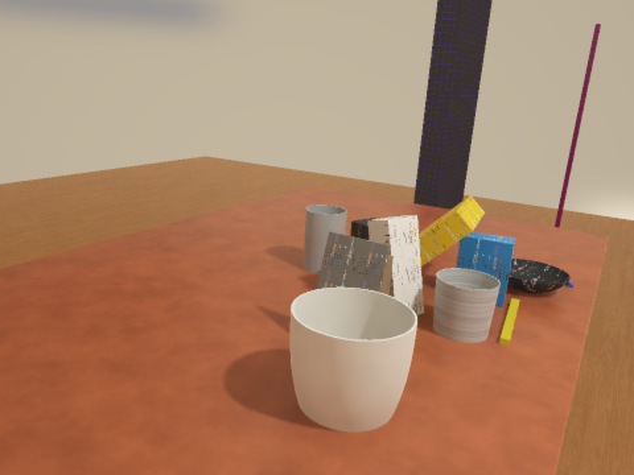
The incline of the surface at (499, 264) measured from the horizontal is 90 deg.
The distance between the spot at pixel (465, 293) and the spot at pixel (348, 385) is 0.31 metres.
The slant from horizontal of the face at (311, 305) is 89 deg.
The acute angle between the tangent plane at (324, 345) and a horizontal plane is 90 deg.
